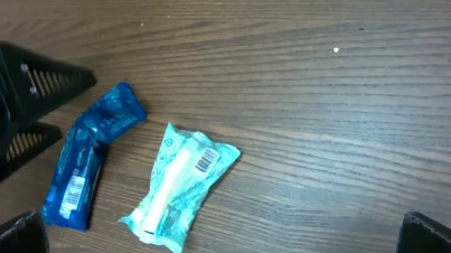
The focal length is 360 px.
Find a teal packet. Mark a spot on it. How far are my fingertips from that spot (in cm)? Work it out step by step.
Where the fingertips would meet: pixel (219, 231), depth ≈ 9.5 cm
Teal packet: pixel (195, 160), depth ≈ 36.3 cm
Forward = object depth − fingertip depth = 36.3 − 9.5 = 26.8 cm
Right of the fingertips ≈ -2.5 cm
Down from the fingertips ≈ 2.8 cm
Total distance = √(forward² + right² + down²) = √(26.8² + (-2.5)² + 2.8²) = 27.1 cm
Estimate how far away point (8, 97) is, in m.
0.26
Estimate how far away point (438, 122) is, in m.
0.33
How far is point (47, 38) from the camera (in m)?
0.52
